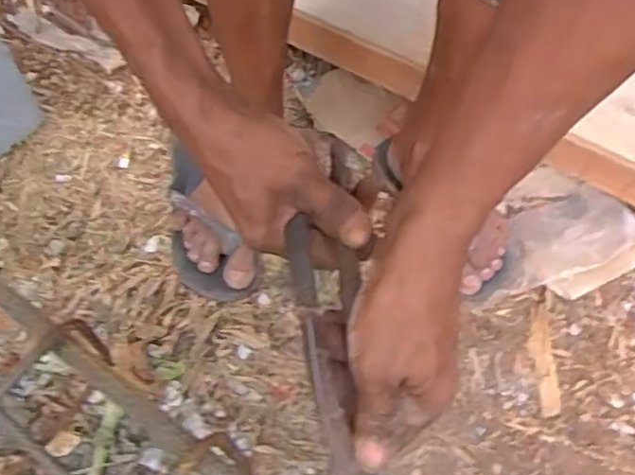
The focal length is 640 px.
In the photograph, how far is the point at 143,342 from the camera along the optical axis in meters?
0.685

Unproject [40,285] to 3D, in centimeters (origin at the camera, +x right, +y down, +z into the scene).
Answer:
(-31.9, 5.5, 72.7)

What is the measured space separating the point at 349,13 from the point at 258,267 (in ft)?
1.218

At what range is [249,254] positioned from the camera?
720 millimetres

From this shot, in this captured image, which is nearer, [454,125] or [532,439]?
[454,125]

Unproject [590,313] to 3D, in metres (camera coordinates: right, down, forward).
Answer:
(0.310, 0.087, 0.726)

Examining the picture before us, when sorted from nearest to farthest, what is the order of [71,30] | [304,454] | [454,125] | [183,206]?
[454,125]
[304,454]
[183,206]
[71,30]

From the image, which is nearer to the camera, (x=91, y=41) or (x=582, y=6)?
(x=582, y=6)

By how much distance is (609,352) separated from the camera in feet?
2.307

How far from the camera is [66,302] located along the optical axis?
2.339ft

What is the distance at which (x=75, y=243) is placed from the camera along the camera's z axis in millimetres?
763

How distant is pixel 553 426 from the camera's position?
0.652 metres

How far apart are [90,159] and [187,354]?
30.4 centimetres

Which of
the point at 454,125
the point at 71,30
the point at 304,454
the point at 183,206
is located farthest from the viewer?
the point at 71,30

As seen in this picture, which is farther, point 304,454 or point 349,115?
point 349,115

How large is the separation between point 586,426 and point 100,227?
592 millimetres

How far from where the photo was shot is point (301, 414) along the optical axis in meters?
0.660

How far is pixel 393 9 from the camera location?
0.845m

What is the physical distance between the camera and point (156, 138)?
83.2 cm

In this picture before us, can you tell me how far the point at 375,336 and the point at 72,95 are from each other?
2.345 ft

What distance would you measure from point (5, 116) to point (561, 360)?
711 mm

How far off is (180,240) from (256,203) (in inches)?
16.74

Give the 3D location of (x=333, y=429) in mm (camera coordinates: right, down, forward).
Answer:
(8, 100, 332)
